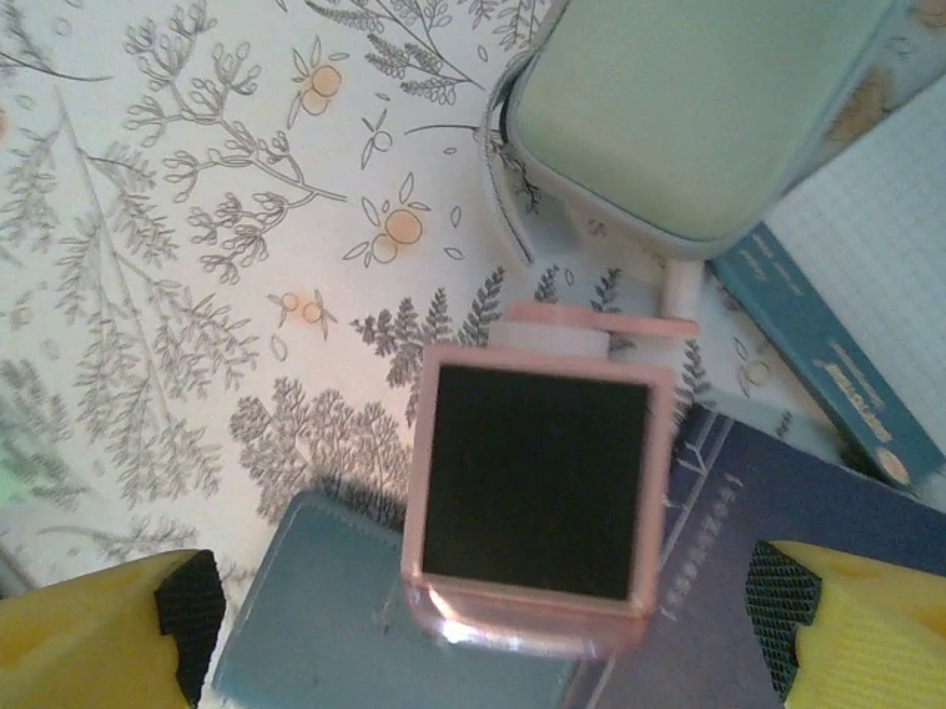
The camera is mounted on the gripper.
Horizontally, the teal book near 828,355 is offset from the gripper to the right.
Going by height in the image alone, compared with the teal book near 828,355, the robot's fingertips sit lower.
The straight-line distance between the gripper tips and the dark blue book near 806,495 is 12.3 cm.
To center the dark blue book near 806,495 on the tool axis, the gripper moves 9.7 cm to the right and 3.8 cm down.
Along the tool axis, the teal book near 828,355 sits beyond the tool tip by 8.2 cm.
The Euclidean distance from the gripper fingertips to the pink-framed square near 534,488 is 2.7 cm.
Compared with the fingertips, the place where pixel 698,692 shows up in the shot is lower.
